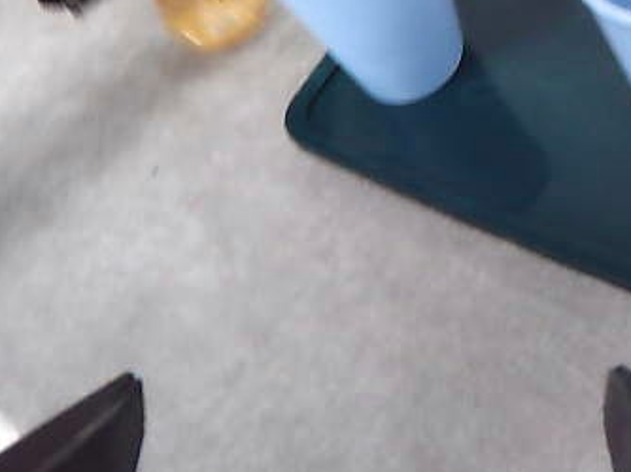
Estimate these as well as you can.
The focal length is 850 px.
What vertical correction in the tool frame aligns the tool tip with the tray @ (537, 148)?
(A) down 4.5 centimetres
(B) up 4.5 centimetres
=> A
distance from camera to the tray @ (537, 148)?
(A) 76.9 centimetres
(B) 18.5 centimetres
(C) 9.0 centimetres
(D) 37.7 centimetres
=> D
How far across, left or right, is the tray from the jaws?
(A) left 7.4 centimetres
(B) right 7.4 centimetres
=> B
